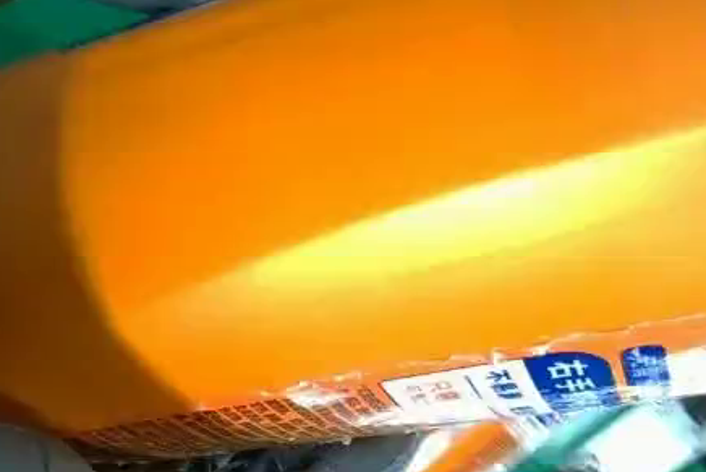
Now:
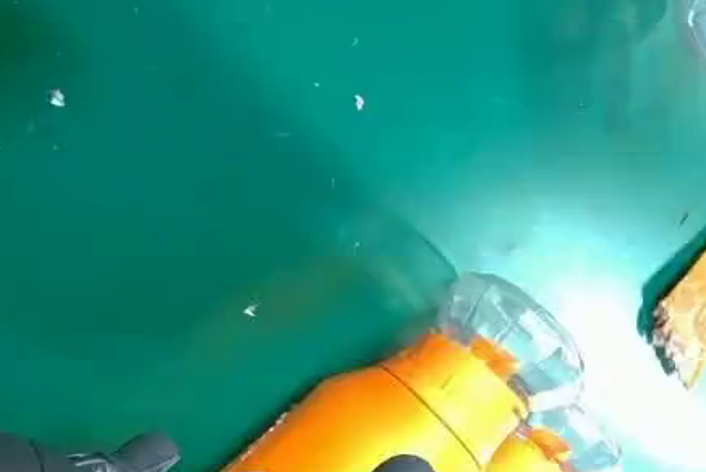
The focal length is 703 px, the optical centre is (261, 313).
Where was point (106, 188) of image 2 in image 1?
out of view
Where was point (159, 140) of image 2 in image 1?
out of view
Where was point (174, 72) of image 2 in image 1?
out of view
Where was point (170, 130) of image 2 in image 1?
out of view
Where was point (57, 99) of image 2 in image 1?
out of view
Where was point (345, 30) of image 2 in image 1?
out of view
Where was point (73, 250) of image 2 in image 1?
out of view
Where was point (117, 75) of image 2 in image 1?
out of view
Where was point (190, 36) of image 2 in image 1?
out of view
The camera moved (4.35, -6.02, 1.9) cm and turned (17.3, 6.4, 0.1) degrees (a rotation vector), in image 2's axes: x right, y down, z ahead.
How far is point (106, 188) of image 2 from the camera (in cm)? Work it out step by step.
Same point in image 1: out of view, so can't triangulate
Depth by eye ≈ 18.8 cm
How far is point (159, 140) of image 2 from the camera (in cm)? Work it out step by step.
Same point in image 1: out of view, so can't triangulate
Depth by eye ≈ 18.8 cm
